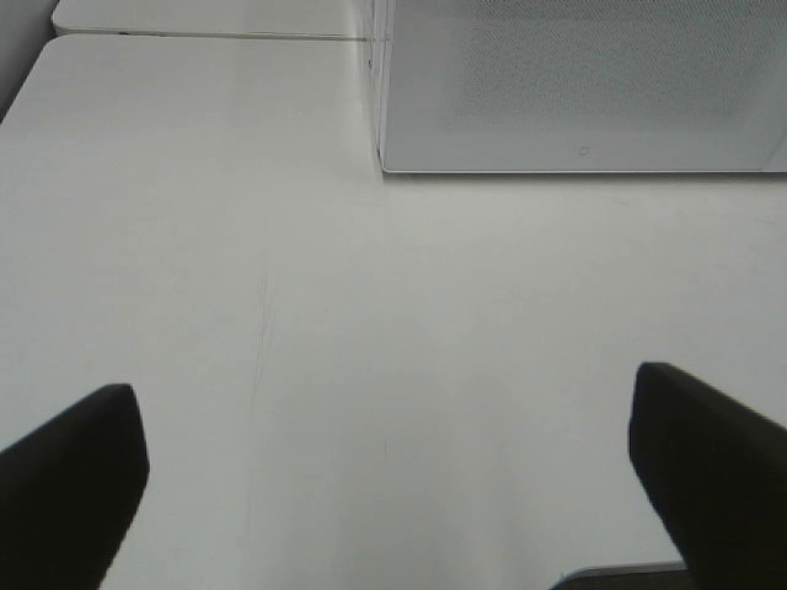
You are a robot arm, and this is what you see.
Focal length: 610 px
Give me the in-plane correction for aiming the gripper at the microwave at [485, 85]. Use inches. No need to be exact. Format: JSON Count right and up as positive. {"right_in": 3, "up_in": 1}
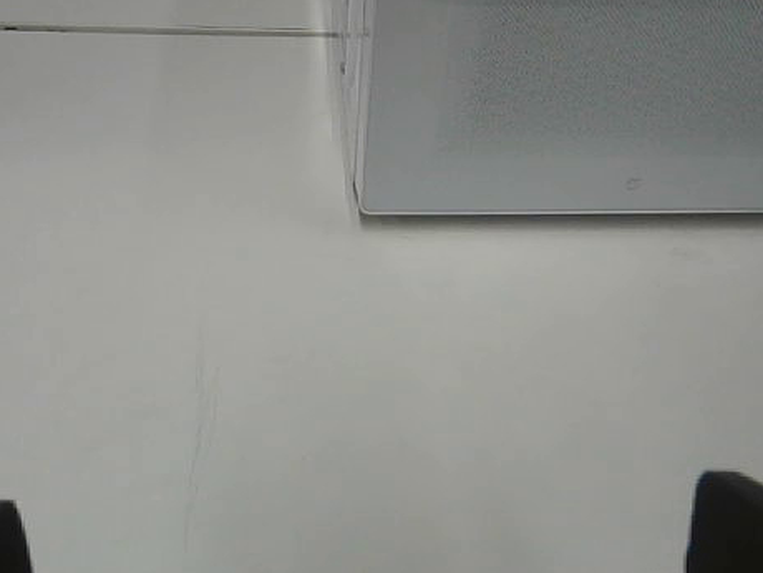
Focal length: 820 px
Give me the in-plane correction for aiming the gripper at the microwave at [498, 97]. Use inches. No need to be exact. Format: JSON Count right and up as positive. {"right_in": 3, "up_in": 1}
